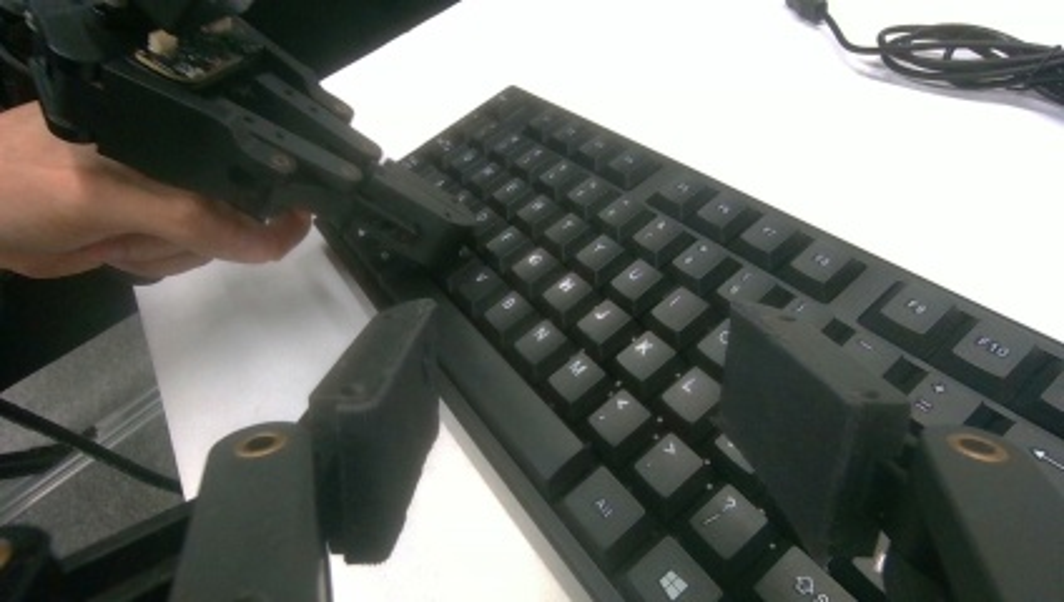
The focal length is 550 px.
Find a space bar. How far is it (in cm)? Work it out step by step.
Location: (525, 425)
Edge pixels: (481, 414), (524, 380)
Apparent size = sqrt((524 - 481)^2 + (414 - 380)^2) = 55 px
Real size: about 1.7 cm
Distance = focal length * real size / apparent size = 550 * 1.7 / 55 = 17.0 cm
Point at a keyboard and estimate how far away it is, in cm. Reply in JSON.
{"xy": [623, 247], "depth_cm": 19.8}
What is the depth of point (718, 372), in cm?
15.4
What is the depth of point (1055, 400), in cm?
12.4
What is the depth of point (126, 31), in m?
0.163
